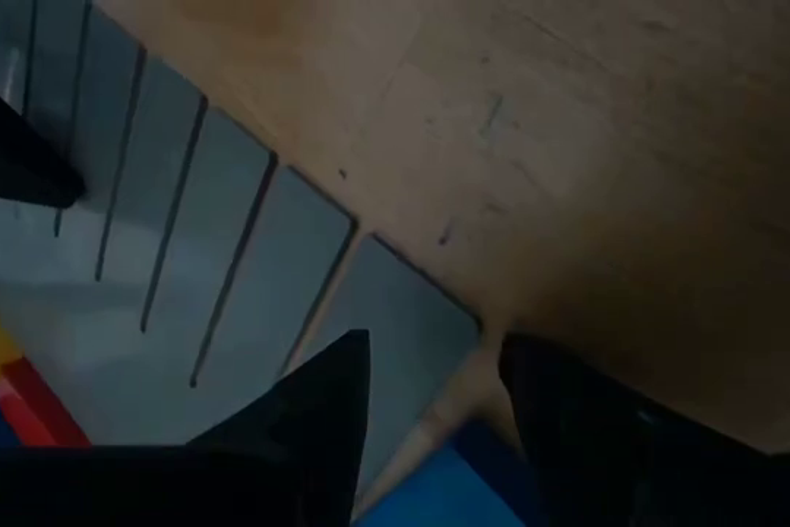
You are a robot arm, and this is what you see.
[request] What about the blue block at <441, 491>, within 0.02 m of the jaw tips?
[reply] no
